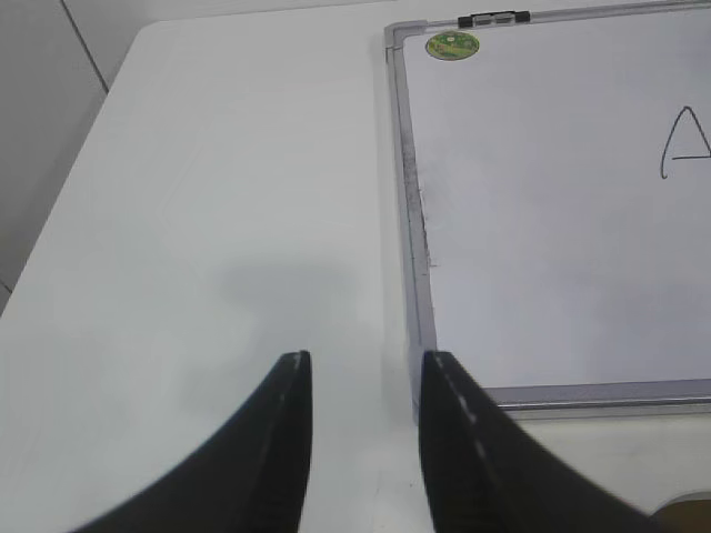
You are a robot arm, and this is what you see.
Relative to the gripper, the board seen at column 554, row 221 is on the right.
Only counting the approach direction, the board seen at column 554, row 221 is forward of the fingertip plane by 11.8 inches.
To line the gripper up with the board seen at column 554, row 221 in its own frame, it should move 5.8 inches to the right and 2.2 inches down.
